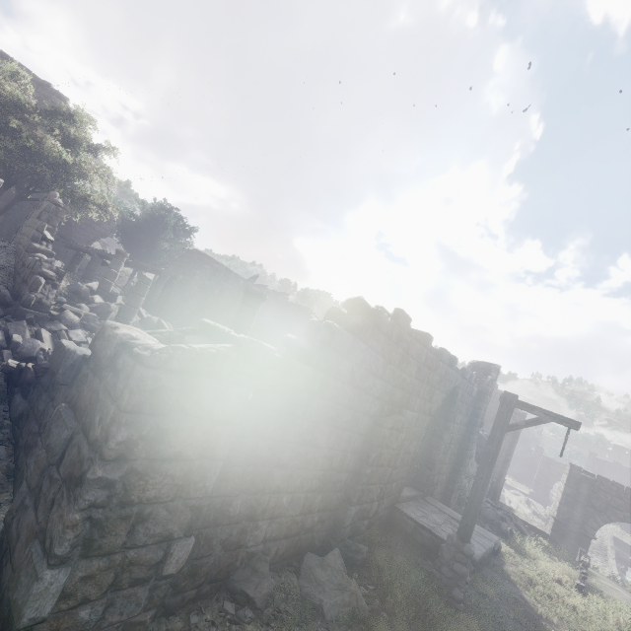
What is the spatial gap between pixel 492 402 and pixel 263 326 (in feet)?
69.2

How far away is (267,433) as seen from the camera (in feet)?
15.2

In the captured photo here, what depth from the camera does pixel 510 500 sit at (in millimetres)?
42375

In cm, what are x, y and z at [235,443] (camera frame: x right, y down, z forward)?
(-107, 170, 421)

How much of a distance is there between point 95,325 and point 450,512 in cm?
1402

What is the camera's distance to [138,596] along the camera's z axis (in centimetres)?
325

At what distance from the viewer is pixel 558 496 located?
2244 cm

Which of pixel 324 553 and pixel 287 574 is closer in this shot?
pixel 287 574

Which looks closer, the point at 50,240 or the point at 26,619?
the point at 26,619

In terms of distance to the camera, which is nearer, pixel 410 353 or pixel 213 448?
pixel 213 448

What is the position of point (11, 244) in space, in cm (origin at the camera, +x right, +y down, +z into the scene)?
(-1355, -318, 1405)

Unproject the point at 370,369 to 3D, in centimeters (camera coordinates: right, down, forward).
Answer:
(111, 109, 642)

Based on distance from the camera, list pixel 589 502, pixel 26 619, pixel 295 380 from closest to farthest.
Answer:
pixel 26 619
pixel 295 380
pixel 589 502

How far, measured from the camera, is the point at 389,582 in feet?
22.0

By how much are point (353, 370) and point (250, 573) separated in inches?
141

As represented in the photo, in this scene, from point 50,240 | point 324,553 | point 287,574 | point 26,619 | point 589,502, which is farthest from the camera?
point 589,502

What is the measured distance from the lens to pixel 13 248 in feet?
44.5

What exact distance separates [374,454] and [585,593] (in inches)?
495

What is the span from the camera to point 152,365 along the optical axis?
2.89 metres

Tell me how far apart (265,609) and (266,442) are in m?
2.46

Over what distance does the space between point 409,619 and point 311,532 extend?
2180mm

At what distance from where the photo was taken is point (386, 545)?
7.95 meters

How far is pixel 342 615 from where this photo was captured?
509 centimetres
